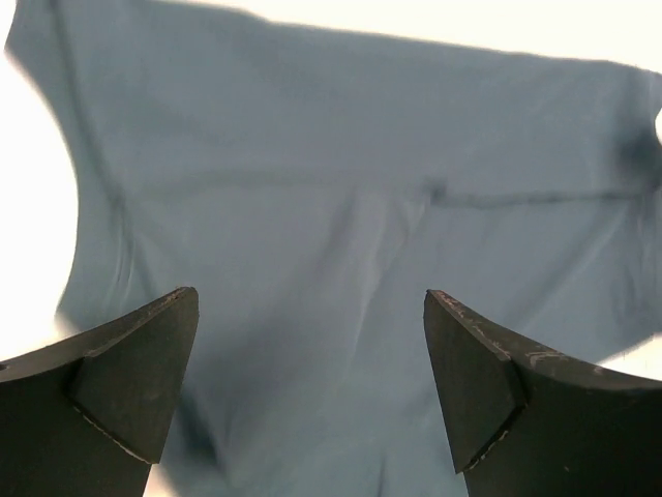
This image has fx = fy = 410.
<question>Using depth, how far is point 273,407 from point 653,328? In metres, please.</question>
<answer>0.51</answer>
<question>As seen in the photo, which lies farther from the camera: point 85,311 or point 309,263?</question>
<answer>point 309,263</answer>
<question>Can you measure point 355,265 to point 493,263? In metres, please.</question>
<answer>0.15</answer>
